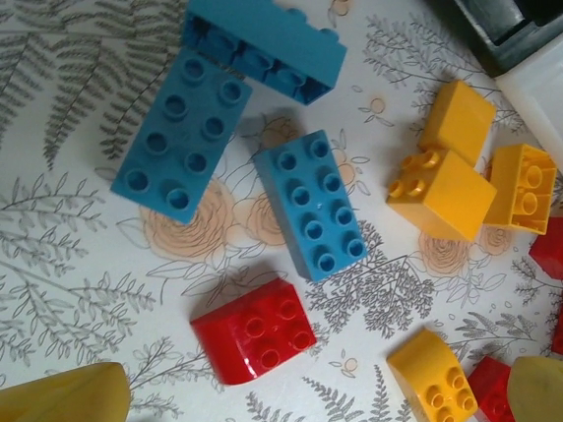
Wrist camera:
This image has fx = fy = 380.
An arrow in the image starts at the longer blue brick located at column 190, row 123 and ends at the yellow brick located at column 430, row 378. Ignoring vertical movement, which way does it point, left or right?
right

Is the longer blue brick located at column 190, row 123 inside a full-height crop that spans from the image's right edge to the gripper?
no

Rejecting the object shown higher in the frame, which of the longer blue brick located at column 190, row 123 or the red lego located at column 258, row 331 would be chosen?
the red lego

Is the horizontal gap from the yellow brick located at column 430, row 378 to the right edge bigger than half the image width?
no

